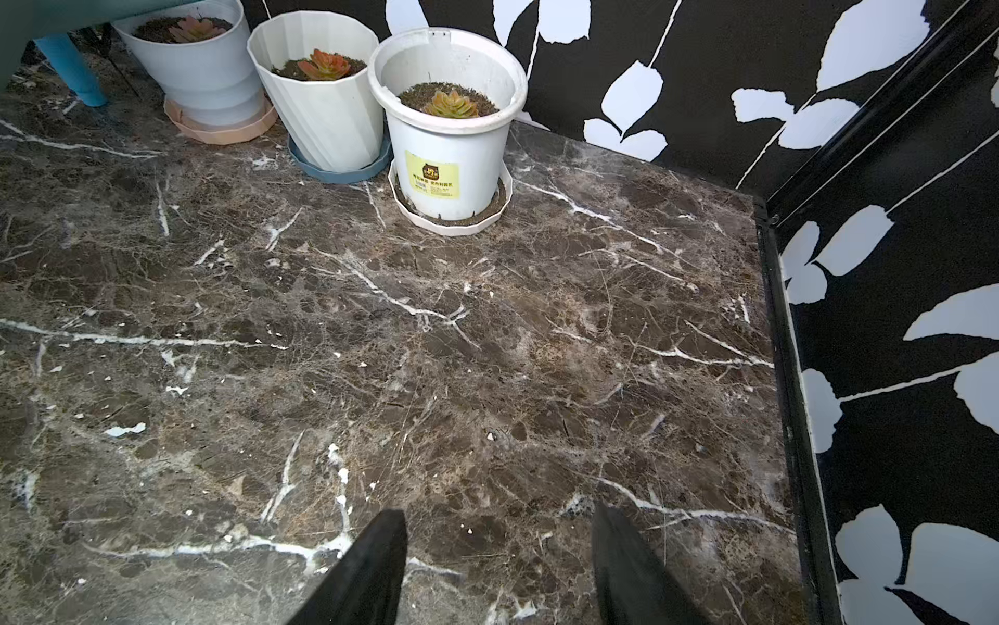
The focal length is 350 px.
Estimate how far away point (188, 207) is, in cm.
42.1
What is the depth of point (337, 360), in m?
0.364
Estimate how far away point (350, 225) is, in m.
0.442
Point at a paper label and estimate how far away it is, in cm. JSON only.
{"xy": [432, 176], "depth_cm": 40.1}
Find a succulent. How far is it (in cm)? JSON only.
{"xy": [452, 105], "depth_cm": 39.1}
